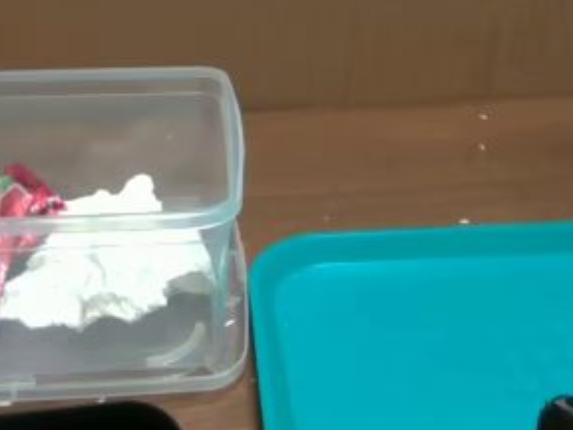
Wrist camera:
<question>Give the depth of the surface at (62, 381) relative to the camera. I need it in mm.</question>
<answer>Roughly 303 millimetres.</answer>
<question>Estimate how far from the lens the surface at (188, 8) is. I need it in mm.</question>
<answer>Roughly 550 millimetres.</answer>
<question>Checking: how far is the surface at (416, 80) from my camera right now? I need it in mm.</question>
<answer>Approximately 629 millimetres.</answer>
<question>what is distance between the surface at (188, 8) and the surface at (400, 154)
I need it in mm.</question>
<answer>My estimate is 220 millimetres.</answer>
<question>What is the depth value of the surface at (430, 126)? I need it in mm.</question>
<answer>About 598 millimetres from the camera.</answer>
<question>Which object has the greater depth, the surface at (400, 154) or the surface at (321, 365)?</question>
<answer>Probably the surface at (400, 154).</answer>
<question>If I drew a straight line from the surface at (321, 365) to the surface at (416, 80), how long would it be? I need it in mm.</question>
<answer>374 millimetres</answer>
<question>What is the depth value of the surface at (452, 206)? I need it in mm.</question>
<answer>Depth: 477 millimetres.</answer>
